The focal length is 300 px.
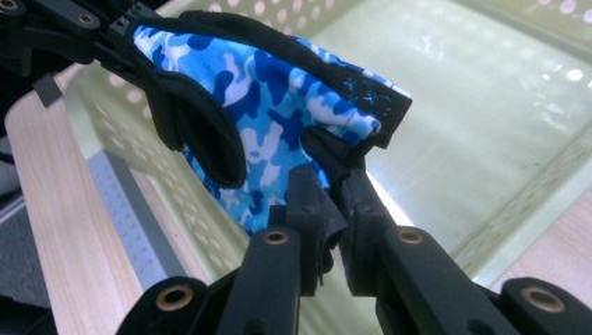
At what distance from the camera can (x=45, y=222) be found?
0.781 feet

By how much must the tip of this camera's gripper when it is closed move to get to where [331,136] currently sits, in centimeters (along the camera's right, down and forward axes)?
(0.2, -1.6, -1.8)

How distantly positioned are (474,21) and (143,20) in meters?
0.239

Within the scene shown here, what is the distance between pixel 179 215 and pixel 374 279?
12.2 centimetres

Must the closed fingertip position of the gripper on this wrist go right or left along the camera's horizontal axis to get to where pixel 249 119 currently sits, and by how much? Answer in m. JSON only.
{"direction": "left", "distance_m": 0.024}

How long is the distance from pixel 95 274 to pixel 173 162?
9.3 centimetres

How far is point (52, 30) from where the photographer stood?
113 millimetres

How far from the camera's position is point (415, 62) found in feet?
0.753

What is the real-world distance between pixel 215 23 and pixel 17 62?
0.263ft

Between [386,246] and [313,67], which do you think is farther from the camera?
[313,67]

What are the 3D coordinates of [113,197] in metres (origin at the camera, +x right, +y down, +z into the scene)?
(-0.079, 0.013, 0.131)

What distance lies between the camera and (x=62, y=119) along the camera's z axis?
0.287m

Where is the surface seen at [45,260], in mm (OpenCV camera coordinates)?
(-185, 69, 223)

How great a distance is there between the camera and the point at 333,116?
91 mm

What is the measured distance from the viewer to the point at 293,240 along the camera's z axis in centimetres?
6.6

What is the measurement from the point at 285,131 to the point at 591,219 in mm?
179

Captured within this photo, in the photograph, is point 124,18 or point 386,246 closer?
point 386,246

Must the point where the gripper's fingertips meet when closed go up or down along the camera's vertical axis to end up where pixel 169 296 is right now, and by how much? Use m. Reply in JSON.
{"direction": "down", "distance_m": 0.018}

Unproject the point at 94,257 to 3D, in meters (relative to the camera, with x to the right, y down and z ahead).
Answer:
(-0.144, 0.065, 0.215)

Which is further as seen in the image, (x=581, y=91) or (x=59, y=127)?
(x=59, y=127)

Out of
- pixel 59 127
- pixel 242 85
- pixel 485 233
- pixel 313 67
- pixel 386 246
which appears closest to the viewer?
pixel 386 246

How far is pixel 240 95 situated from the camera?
0.113 meters

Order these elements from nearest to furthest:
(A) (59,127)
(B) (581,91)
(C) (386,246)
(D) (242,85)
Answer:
(C) (386,246), (D) (242,85), (B) (581,91), (A) (59,127)

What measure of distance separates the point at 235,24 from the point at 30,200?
0.265 m

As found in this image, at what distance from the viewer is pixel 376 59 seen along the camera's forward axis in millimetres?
238

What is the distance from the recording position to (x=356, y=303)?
0.548 ft

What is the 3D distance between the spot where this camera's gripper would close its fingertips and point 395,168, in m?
0.102
